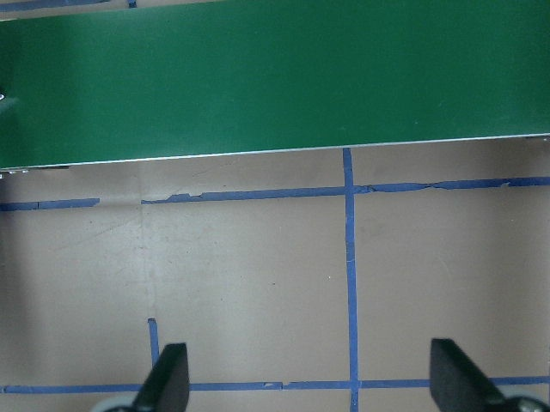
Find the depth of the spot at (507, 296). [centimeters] About 46.5 cm
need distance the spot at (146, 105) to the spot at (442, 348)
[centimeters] About 35.5 cm
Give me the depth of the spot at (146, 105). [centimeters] About 39.7 cm
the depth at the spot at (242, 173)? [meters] About 0.469 m
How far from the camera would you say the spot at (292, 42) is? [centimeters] About 38.4 cm
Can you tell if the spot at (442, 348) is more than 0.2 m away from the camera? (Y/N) N
